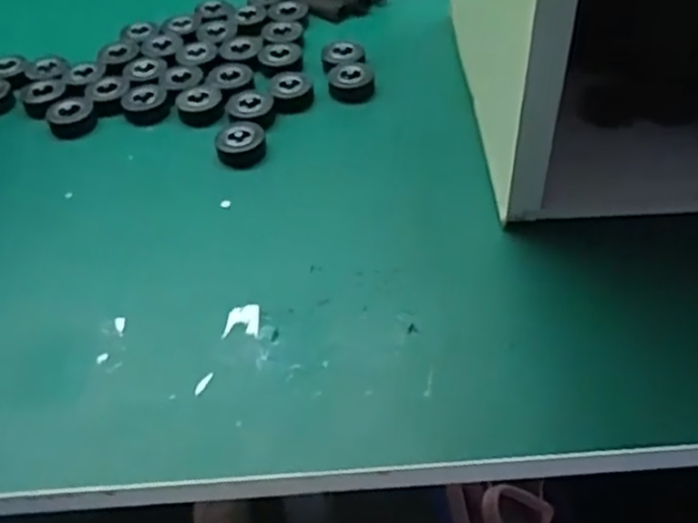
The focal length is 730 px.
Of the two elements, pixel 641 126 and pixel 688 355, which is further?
pixel 641 126

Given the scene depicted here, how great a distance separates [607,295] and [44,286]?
366 mm

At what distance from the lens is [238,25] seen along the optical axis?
0.72 m

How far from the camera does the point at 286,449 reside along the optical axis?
0.39 meters

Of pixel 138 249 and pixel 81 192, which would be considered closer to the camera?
pixel 138 249

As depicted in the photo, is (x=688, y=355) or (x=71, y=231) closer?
(x=688, y=355)

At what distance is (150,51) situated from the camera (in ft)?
2.25

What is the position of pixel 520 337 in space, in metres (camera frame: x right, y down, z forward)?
(0.103, 0.046, 0.437)

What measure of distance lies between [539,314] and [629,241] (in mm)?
94

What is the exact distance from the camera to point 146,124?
0.62 meters

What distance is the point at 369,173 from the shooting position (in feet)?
1.80

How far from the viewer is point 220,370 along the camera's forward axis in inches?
16.79

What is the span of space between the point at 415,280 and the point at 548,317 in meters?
0.09

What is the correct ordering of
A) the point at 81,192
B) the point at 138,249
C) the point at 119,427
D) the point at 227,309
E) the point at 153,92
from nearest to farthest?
the point at 119,427 < the point at 227,309 < the point at 138,249 < the point at 81,192 < the point at 153,92

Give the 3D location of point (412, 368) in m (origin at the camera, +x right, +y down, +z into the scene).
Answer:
(0.036, 0.061, 0.419)

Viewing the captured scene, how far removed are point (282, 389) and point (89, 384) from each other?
0.11 m

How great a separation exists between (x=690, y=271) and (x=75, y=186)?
44.8cm

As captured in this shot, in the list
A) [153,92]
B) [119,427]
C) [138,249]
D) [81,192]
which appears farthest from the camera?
[153,92]

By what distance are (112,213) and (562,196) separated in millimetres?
327

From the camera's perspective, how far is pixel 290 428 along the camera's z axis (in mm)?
399

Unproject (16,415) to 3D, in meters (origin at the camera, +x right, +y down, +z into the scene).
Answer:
(-0.188, 0.087, 0.413)

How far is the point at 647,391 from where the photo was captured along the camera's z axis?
0.41 meters

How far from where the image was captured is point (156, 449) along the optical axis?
1.298 feet
